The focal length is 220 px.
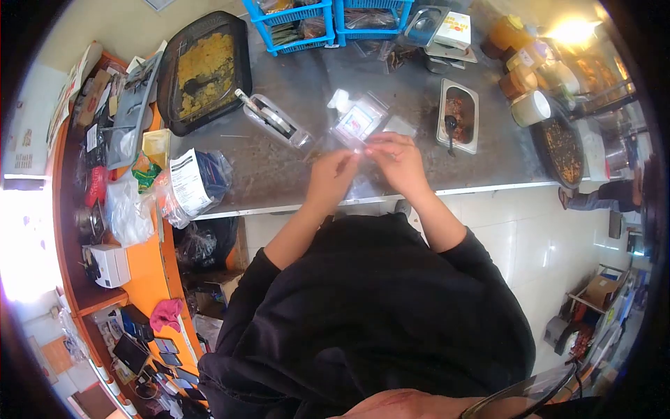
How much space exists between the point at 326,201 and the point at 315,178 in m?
0.045

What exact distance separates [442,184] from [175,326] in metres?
1.028

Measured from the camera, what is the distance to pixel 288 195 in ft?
1.781

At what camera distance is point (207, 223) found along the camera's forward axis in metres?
1.128

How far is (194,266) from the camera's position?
110.8cm

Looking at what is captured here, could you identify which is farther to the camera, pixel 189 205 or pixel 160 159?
pixel 160 159

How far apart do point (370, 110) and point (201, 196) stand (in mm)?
454

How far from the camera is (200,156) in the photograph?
44.6 cm

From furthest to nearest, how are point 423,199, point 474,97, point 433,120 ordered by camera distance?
point 433,120 > point 474,97 > point 423,199

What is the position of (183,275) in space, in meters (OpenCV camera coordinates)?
(-0.899, 0.416, 1.049)

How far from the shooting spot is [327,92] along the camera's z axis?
52.7cm

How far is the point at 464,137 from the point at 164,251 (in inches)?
40.24

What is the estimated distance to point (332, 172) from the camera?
350mm

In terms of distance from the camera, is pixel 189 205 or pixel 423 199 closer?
pixel 423 199

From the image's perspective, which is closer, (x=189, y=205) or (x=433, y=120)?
(x=189, y=205)

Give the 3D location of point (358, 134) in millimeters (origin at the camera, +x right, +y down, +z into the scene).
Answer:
(69, -178, 501)

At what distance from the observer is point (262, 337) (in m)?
0.208

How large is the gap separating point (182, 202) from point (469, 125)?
742 millimetres

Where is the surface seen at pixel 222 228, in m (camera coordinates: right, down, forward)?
(-0.668, 0.125, 1.218)

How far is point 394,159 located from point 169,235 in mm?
783

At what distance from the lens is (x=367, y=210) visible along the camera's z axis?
134.3 centimetres

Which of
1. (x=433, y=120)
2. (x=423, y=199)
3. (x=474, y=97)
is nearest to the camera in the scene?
(x=423, y=199)

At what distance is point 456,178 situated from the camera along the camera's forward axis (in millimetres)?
507
